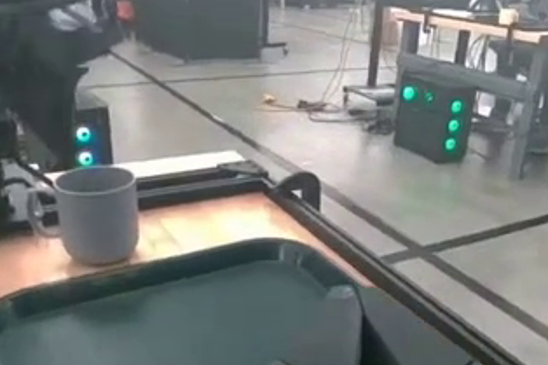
**Question:** Quick check: width of the pale grey cup at (110, 245) (centimeters)?
**Answer:** 11.0 centimetres

**Question:** The tray at (161, 344) and the pale grey cup at (110, 245): which is further from the camera?
**Answer:** the pale grey cup

**Question:** I need the actual distance from the pale grey cup at (110, 245) to the tray at (161, 344), not the on-screen one. I need it in centimeters.
**Answer:** 17.3 centimetres

